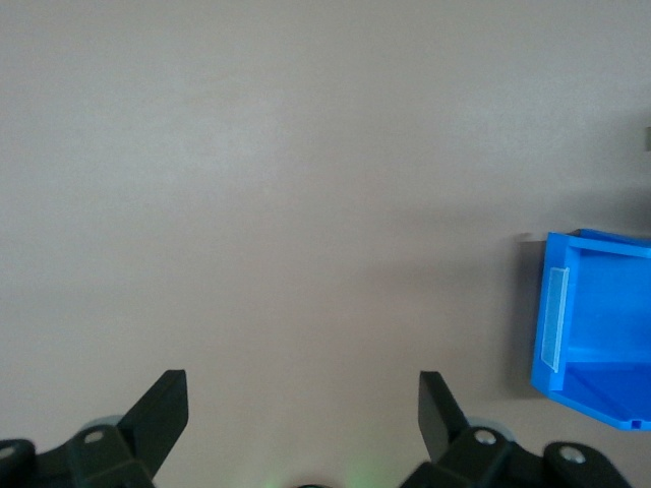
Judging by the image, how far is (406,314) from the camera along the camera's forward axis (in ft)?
1.94

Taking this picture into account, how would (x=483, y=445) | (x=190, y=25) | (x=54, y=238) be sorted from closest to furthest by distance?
(x=483, y=445) < (x=190, y=25) < (x=54, y=238)

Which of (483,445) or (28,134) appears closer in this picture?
(483,445)

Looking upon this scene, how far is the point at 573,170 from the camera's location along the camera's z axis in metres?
0.55

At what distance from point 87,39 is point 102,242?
0.923 feet

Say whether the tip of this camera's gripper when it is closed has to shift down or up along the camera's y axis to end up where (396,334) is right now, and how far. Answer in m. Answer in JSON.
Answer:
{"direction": "down", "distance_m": 0.069}

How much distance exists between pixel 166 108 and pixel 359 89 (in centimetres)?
27.0

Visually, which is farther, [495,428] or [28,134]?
[495,428]

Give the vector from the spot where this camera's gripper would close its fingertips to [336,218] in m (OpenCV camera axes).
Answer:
(0.021, -0.106, 0.404)

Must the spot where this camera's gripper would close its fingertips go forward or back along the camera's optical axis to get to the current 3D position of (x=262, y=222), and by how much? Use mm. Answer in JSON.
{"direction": "forward", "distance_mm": 408}

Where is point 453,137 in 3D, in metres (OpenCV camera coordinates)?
(0.172, -0.153, 0.544)

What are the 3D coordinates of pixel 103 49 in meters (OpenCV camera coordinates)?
(-0.309, -0.273, 0.535)

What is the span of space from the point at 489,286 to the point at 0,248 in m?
0.73

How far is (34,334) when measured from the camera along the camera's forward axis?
0.61 m

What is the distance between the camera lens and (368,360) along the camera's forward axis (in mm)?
605

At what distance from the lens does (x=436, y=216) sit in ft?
1.85

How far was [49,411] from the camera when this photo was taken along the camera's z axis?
631 millimetres

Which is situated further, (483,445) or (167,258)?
(167,258)

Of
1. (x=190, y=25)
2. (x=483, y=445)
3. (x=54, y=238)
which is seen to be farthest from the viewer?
(x=54, y=238)

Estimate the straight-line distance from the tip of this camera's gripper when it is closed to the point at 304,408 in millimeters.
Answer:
497

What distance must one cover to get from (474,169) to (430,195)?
0.230ft

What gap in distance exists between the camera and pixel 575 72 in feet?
1.72

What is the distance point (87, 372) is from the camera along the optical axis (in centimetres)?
61.9

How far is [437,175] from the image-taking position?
55.3 centimetres

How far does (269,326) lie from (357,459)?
0.26 meters

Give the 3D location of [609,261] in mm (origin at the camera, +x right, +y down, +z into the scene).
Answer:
(411, 20, 571)

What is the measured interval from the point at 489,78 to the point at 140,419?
57.0cm
